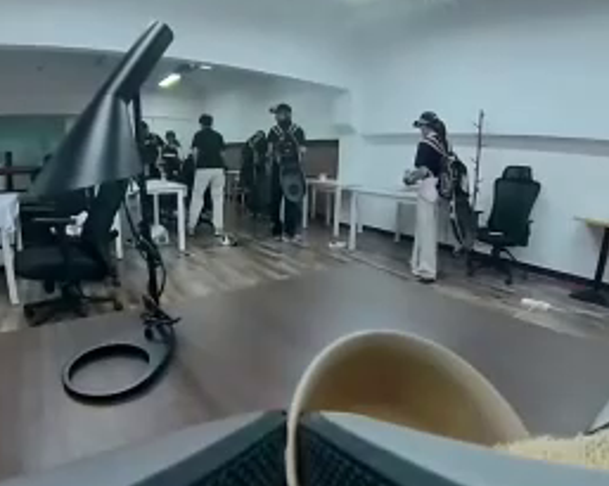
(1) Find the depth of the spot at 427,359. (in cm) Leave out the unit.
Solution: 14.9
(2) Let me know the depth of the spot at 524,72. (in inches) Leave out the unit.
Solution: 124.3
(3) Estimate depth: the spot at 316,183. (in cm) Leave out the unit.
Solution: 491.4
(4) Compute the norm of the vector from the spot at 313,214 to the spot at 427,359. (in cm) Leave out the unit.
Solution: 545.1
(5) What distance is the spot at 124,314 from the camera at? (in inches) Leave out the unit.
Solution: 25.8
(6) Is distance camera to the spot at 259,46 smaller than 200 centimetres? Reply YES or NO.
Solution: NO
